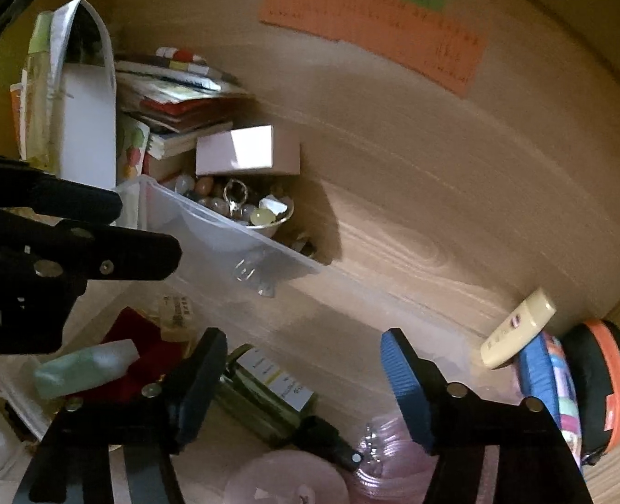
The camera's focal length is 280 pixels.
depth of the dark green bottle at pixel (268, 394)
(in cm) 13 cm
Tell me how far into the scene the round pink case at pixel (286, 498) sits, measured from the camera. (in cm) 9 cm
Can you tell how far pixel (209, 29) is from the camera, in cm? 22 cm
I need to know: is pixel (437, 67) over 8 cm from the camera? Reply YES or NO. YES
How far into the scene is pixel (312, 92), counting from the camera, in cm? 23 cm
